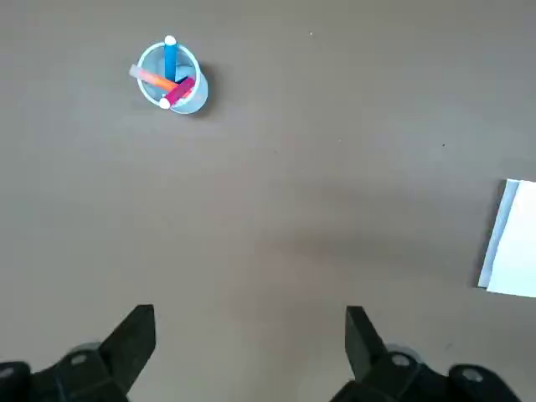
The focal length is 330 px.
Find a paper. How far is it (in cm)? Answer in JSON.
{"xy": [511, 239], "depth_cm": 60.7}
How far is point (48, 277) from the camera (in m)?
0.62
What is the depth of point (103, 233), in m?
0.60
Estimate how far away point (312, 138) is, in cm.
57.6
